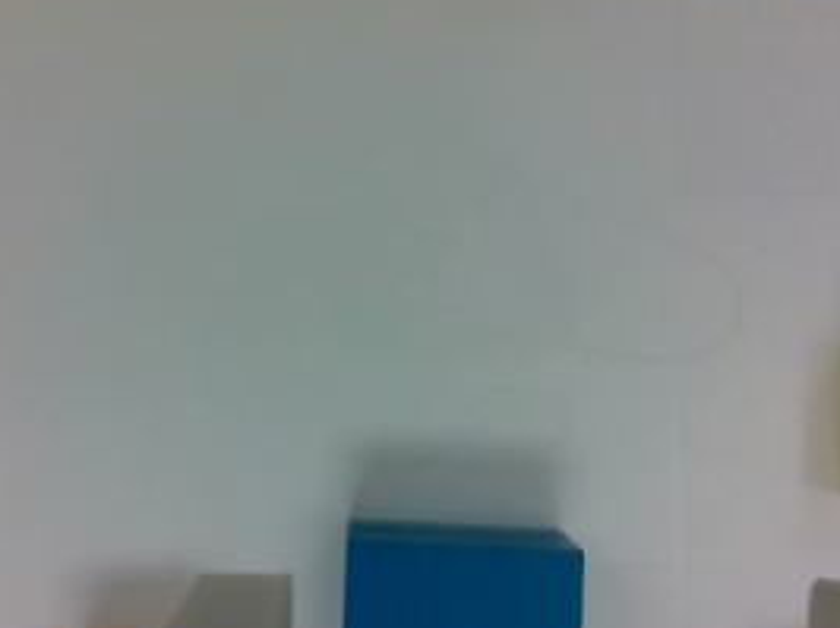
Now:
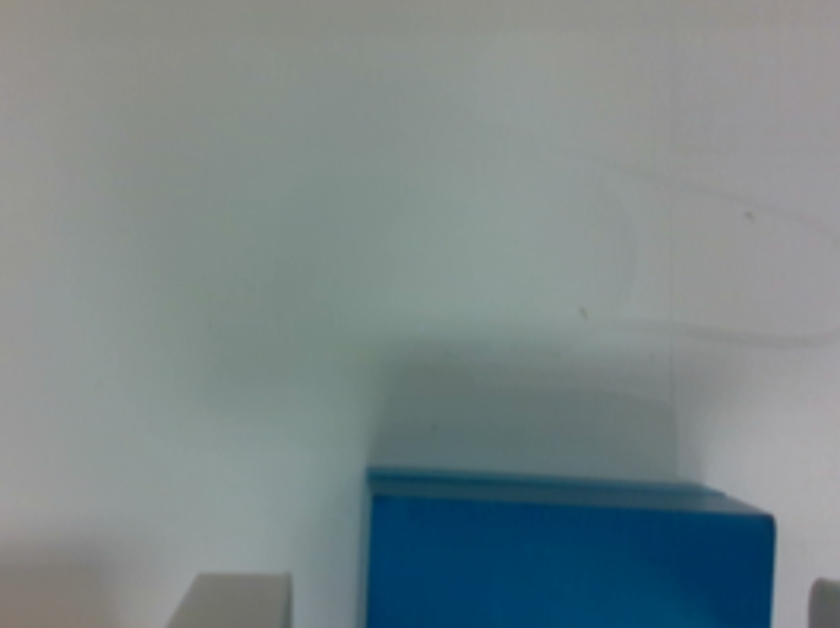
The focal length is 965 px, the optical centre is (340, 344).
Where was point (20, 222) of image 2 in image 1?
[137, 371]
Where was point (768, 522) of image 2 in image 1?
[580, 555]
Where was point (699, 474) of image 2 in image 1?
[556, 519]
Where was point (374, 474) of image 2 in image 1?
[353, 524]
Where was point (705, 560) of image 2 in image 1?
[541, 576]
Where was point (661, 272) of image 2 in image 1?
[530, 397]
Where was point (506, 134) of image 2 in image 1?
[433, 313]
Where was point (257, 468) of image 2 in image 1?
[282, 520]
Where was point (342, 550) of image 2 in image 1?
[335, 571]
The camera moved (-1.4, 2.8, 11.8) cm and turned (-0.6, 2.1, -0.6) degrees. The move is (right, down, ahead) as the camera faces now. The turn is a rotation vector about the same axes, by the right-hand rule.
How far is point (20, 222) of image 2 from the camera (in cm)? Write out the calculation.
Match in image 1: (137, 371)
Lens distortion: small
Corrected for the turn = (137, 371) rotated by (0.6, -2.1, 0.6) degrees = (100, 359)
Shift in y = 359 - 222 = 137 px
Pixels from centre = 359 - 344 = 15 px
Depth = (focal length · move down - pixels from centre · move ahead) / shift = (965 · 2.8 - 15 · 11.8) / 137 = (2702 - 177) / 137 = 2525 / 137 = 18.4 cm
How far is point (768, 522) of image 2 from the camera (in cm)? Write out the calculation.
Match in image 1: (580, 555)
Lens distortion: small
Corrected for the turn = (580, 555) rotated by (0.6, -2.1, 0.6) degrees = (540, 545)
Shift in x = 540 - 768 = -228 px
Pixels from centre = 540 - 340 = 200 px
Depth = (focal length · move right - pixels from centre · move ahead) / shift = (965 · (-1.4) - 200 · 11.8) / (-228) = (-1351 - 2360) / (-228) = -3711 / (-228) = 16.3 cm
